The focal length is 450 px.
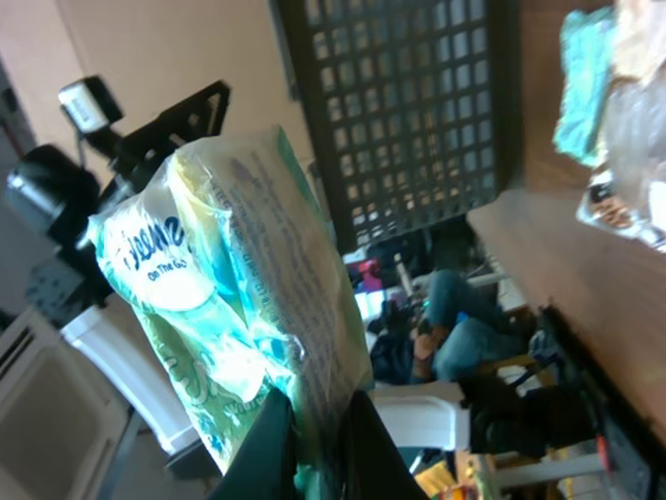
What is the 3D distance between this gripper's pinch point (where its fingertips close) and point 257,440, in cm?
2.8

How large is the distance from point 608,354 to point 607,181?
8.89 inches

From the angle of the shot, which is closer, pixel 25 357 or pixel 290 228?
pixel 290 228

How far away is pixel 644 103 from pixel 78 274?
485 mm

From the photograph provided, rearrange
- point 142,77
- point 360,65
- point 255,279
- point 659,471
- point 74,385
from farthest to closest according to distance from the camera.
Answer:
point 74,385
point 142,77
point 360,65
point 659,471
point 255,279

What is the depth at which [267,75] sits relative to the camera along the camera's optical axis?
91.0 centimetres

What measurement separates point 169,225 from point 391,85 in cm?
49.4

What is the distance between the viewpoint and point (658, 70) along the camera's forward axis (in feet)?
0.892

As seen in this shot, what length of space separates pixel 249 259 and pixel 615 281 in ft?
1.514

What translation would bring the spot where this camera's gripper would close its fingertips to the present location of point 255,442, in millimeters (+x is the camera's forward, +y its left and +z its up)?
(-25, 12, 5)

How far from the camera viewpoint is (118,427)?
2.639m

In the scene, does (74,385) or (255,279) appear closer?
(255,279)

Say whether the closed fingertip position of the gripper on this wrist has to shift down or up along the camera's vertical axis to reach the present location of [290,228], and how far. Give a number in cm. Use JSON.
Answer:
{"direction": "up", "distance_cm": 3.9}

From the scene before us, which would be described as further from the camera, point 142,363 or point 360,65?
point 360,65

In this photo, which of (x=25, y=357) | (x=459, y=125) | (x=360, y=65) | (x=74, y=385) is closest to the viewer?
(x=360, y=65)

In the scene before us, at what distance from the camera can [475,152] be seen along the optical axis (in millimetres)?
590

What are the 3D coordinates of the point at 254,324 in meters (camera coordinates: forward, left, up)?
(0.081, 0.014, -0.013)

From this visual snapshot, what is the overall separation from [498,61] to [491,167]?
0.438 ft

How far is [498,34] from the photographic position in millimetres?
525

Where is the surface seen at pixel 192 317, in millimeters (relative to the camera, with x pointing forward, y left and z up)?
(92, 29, -14)

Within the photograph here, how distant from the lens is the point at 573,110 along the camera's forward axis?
0.400 meters

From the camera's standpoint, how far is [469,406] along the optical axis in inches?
19.01

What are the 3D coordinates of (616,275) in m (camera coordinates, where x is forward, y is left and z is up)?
(0.432, -0.274, -0.025)

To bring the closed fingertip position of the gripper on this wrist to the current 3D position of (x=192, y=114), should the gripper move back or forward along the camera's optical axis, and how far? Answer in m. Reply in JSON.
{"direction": "forward", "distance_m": 0.310}

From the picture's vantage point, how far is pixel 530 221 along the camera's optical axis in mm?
624

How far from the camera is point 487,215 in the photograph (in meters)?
0.824

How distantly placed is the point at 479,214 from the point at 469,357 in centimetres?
93.7
